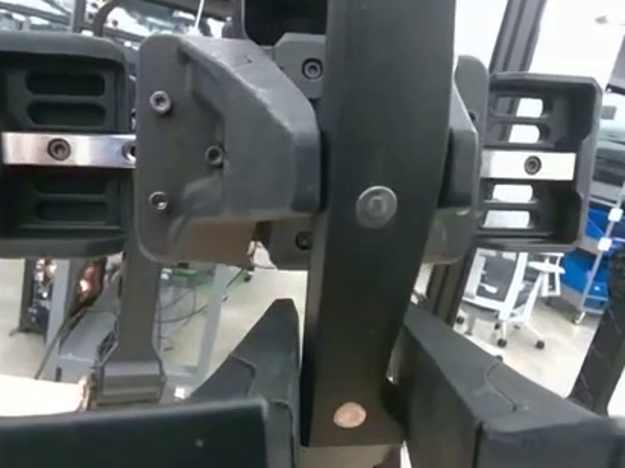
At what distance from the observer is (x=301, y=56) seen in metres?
0.115

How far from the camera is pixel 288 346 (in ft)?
0.266

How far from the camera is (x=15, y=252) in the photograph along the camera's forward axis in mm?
139

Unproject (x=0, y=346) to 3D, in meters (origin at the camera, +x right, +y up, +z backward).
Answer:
(-1.478, -0.533, -2.314)

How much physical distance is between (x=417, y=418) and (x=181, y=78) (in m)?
0.089

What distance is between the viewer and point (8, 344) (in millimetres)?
2329

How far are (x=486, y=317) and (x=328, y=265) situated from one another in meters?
3.408

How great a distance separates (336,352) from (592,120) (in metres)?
0.121

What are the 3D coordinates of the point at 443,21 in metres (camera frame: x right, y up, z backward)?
(0.018, 0.030, -0.069)

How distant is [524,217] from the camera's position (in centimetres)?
16.4

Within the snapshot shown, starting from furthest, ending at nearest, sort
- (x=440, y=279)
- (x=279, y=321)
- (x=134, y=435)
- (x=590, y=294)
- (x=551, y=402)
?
(x=590, y=294) → (x=440, y=279) → (x=279, y=321) → (x=551, y=402) → (x=134, y=435)

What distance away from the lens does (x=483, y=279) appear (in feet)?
10.101

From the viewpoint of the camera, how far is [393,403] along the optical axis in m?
0.091

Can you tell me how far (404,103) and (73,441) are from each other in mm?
58

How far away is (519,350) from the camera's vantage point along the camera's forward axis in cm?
351.6

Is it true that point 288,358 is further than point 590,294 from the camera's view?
No

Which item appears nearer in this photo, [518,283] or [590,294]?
[518,283]

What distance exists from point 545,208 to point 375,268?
0.107 m

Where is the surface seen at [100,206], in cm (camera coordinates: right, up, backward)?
(-6.3, 0.8, -14.6)

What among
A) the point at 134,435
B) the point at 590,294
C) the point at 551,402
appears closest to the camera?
the point at 134,435

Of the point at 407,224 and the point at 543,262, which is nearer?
the point at 407,224

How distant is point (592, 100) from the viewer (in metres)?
0.152

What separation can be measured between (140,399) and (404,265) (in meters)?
0.586
